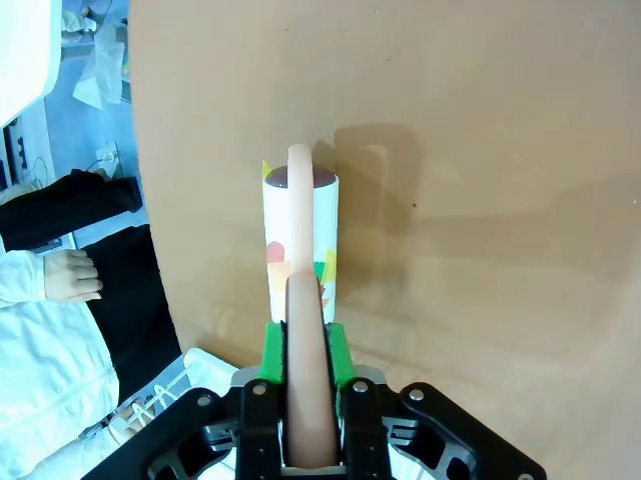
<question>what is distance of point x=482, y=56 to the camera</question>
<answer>15.2 cm.</answer>
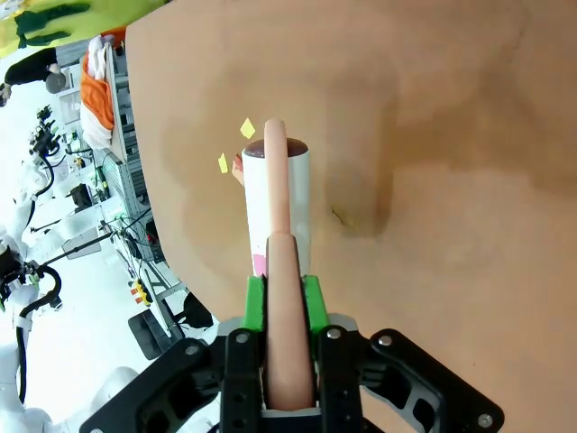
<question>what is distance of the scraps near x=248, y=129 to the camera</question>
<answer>33.2 cm.</answer>
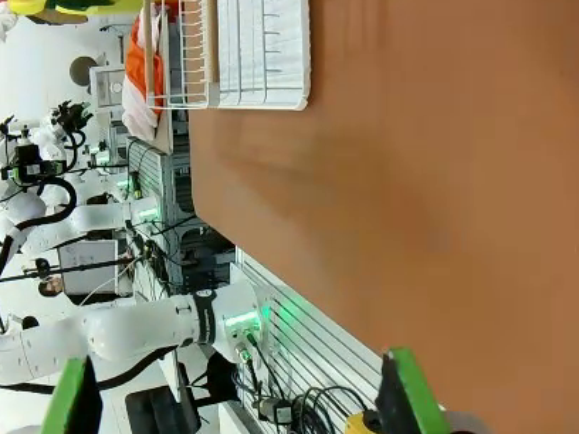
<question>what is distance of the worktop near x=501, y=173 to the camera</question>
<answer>40.1 cm.</answer>
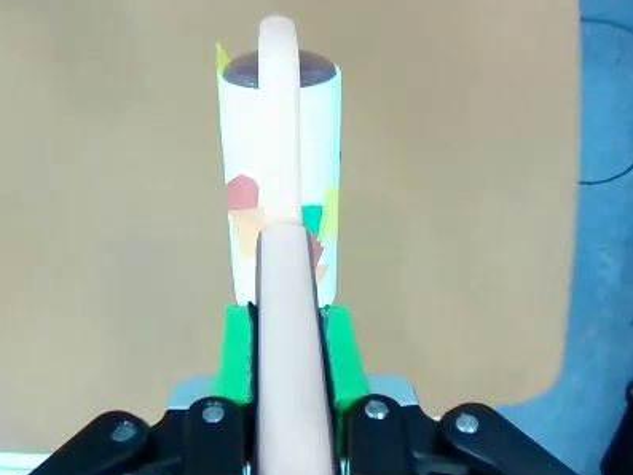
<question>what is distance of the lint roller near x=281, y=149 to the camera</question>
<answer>16.5 cm.</answer>
